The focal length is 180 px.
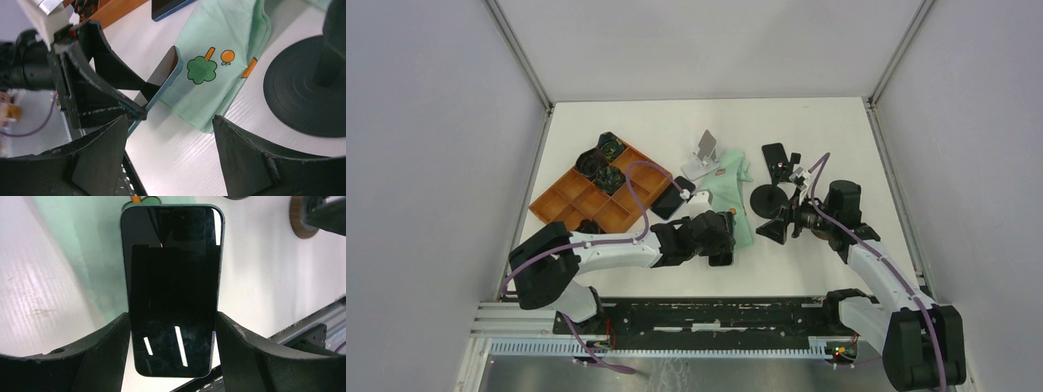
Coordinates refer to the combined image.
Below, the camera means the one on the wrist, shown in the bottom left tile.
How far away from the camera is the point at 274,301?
296mm

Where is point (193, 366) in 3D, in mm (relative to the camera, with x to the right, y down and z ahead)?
(15, 62, 151)

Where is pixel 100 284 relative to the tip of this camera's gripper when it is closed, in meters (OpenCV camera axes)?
(-0.066, -0.028, 0.010)

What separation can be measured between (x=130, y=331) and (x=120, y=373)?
34 mm

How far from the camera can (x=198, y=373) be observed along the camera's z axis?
0.154 m

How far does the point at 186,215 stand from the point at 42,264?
12.5 cm

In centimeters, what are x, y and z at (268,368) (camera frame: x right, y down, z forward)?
(3.4, 2.7, 6.4)

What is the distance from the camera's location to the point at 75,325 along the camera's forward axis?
0.164 meters

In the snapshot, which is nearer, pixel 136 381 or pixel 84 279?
pixel 84 279

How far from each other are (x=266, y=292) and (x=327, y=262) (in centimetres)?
19.2

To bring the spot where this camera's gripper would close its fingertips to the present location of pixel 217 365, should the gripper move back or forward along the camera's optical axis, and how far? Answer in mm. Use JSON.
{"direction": "forward", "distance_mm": 112}

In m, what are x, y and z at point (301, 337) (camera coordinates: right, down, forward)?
(0.247, 0.085, 0.344)

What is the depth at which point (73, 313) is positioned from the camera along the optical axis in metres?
0.162

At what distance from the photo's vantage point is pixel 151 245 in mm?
120

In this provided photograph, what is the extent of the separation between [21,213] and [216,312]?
0.170 meters

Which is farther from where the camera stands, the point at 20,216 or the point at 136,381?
the point at 136,381

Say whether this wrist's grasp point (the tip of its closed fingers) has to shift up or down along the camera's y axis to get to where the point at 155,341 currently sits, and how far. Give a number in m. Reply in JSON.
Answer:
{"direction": "down", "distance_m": 0.020}

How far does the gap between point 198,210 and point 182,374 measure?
13.1 centimetres

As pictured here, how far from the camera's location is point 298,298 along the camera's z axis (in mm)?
328

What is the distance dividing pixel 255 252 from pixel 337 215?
0.115m

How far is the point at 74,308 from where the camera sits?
0.161m

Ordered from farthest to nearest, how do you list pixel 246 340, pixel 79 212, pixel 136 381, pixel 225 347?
pixel 136 381 → pixel 79 212 → pixel 225 347 → pixel 246 340

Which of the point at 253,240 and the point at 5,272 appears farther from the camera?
the point at 253,240

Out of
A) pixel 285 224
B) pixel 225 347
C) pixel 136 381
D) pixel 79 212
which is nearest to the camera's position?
pixel 225 347

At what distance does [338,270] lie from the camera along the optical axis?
382 millimetres

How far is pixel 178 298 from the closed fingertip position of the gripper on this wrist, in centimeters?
2.3

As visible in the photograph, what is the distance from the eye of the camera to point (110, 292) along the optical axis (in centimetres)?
16.4
